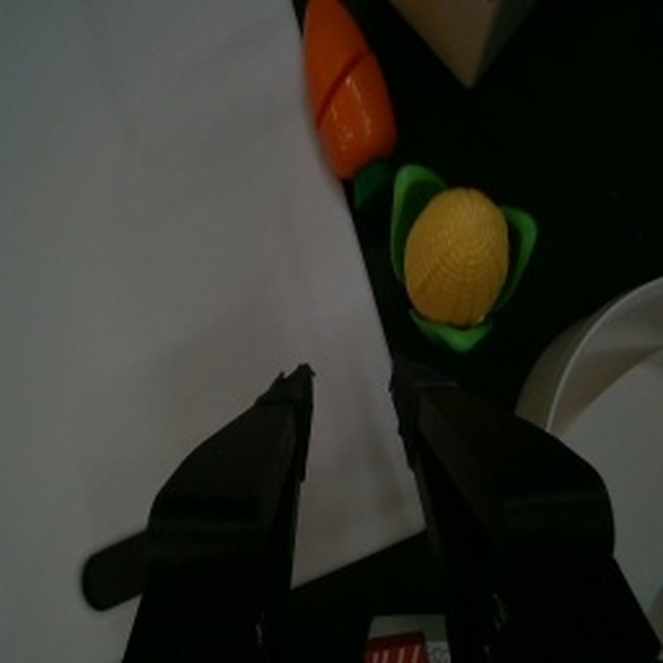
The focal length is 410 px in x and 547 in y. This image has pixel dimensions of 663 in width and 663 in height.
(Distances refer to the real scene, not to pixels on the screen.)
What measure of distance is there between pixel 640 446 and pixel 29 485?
311mm

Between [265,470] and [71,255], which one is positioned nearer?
[265,470]

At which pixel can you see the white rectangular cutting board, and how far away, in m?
(154, 260), 0.223 m

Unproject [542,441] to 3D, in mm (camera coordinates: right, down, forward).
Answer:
(43, 17, 84)

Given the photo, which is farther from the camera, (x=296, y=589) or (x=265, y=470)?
(x=296, y=589)

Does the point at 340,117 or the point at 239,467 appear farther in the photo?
the point at 340,117

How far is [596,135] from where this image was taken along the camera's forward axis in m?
0.21

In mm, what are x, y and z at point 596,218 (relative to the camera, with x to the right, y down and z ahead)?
(135, -42, 206)

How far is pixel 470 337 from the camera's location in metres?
0.19

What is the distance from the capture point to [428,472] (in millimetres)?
119

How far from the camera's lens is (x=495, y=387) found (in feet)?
0.66

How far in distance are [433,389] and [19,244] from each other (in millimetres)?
244

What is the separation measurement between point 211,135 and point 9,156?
123 mm

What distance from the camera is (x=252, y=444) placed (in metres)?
0.09

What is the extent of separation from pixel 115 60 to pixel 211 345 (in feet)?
0.47

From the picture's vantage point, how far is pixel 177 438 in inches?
8.38

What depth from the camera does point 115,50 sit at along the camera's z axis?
23.7 centimetres

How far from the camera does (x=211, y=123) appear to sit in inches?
8.97
